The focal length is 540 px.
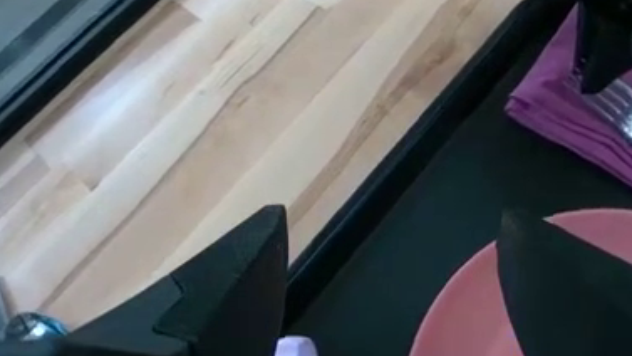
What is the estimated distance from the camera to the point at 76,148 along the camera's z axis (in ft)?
1.45

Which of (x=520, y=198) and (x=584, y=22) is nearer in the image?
(x=584, y=22)

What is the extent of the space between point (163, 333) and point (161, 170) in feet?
1.23

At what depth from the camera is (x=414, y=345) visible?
319mm

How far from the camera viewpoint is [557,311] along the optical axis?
0.267 feet

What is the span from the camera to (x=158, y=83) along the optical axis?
45.2 cm

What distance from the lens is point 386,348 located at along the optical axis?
34.0cm

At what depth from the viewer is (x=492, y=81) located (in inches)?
15.21

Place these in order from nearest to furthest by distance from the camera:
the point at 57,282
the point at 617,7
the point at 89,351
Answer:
the point at 89,351 < the point at 617,7 < the point at 57,282

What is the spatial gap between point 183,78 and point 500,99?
253 mm

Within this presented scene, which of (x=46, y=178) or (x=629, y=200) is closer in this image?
(x=629, y=200)

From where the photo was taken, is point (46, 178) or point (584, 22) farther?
point (46, 178)

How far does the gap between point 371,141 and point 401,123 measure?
26mm

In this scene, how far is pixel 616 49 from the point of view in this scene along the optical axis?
30.2 cm

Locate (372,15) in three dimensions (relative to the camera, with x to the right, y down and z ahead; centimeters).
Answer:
(4.7, -13.3, 43.6)

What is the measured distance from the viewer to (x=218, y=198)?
0.40m

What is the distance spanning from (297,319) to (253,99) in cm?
17.2

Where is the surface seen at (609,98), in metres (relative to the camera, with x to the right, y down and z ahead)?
(0.199, -0.054, 0.355)

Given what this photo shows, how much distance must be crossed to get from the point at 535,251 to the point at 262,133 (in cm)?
34.0

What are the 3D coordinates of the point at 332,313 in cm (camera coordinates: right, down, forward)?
(1.1, 8.5, 35.4)

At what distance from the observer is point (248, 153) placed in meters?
0.41

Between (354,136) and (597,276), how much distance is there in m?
0.33

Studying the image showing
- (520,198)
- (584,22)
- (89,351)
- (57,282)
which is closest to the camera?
(89,351)
